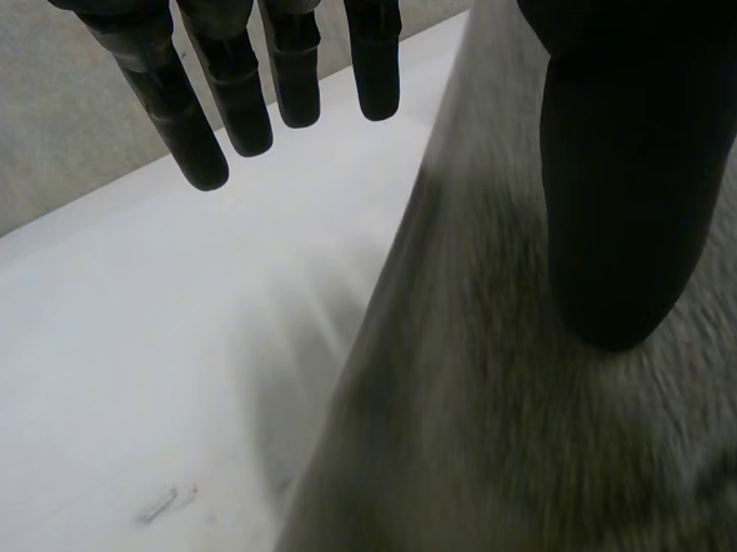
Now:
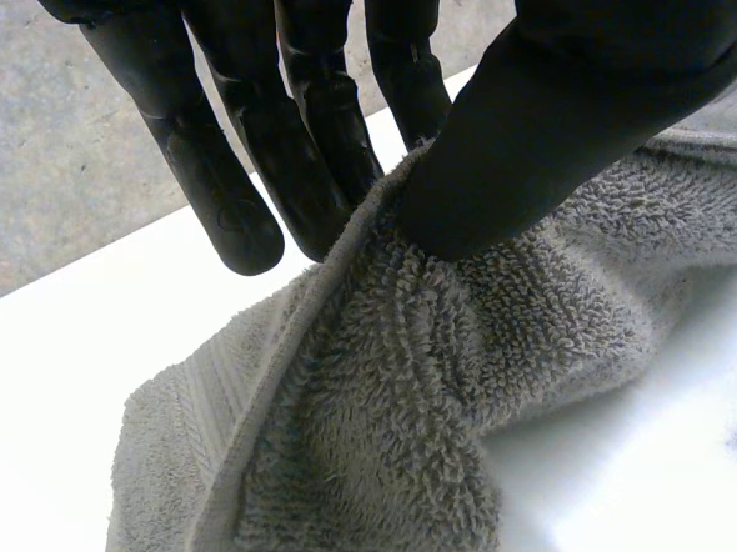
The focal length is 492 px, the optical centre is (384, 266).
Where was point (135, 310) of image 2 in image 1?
[244, 185]
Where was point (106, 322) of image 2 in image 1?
[218, 195]
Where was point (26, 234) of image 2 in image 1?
[133, 120]
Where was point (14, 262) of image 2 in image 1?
[122, 148]
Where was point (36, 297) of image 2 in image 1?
[145, 179]
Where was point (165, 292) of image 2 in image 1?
[272, 170]
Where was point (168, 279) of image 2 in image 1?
[272, 159]
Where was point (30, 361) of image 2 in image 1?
[151, 227]
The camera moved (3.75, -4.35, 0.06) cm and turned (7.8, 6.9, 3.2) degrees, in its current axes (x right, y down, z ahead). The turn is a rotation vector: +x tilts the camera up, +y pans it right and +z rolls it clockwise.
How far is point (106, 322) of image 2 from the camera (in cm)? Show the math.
In image 1: (218, 195)
Lens distortion: small
Without the rotation = (218, 195) rotated by (-7.8, -6.9, -3.2) degrees = (149, 272)
Parallax in y = 272 - 322 = -50 px
Pixels from centre = 272 - 266 = 6 px
Depth = (focal length * move down - pixels from centre * move ahead) / parallax = (492 * (-4.35) - 6 * 0.06) / (-50) = (-2140.2 - 0.36) / (-50) = -2140.56 / (-50) = 42.8 cm
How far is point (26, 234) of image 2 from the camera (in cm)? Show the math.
In image 1: (133, 120)
Lens distortion: small
Without the rotation = (133, 120) rotated by (-7.8, -6.9, -3.2) degrees = (56, 199)
Parallax in y = 199 - 234 = -35 px
Pixels from centre = 199 - 266 = -67 px
Depth = (focal length * move down - pixels from centre * move ahead) / parallax = (492 * (-4.35) - (-67) * 0.06) / (-35) = (-2140.2 - (-4.02)) / (-35) = -2136.18 / (-35) = 61.0 cm
